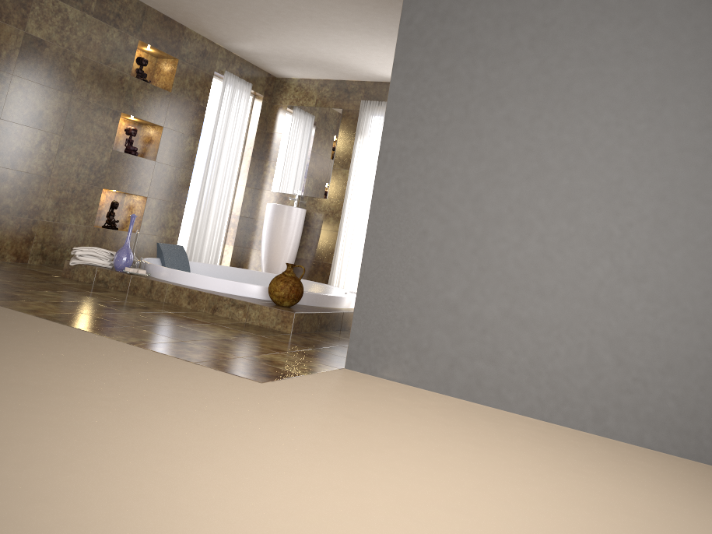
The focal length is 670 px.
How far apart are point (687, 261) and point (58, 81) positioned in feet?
16.0

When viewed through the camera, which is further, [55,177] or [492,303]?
[55,177]

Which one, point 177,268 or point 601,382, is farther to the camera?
point 177,268

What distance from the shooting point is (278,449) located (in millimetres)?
1972

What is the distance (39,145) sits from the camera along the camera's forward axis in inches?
213

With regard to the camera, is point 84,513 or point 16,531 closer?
point 16,531

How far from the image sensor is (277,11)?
566 centimetres

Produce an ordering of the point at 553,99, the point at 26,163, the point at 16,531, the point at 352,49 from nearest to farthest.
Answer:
the point at 16,531 < the point at 553,99 < the point at 26,163 < the point at 352,49

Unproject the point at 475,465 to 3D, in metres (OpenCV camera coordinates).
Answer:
(0.35, 0.56, 2.17)

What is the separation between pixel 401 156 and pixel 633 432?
59.5 inches

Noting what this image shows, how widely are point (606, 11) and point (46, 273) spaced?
4266mm

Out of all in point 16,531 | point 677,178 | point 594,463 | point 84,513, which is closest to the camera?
point 16,531

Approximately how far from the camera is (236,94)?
7.50 m

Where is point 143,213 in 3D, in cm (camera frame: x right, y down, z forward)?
(-208, -52, 664)

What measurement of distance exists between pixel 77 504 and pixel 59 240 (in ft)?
16.0

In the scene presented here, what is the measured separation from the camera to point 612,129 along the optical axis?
2903mm

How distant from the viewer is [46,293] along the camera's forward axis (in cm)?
408

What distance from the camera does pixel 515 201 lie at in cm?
307

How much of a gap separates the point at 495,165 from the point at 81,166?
13.5 feet

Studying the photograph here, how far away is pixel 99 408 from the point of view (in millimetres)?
2040

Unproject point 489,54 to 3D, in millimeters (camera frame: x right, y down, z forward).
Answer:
(655, -1013, 3143)

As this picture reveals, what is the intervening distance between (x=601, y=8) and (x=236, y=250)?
232 inches

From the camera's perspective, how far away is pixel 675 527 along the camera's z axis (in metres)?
1.94
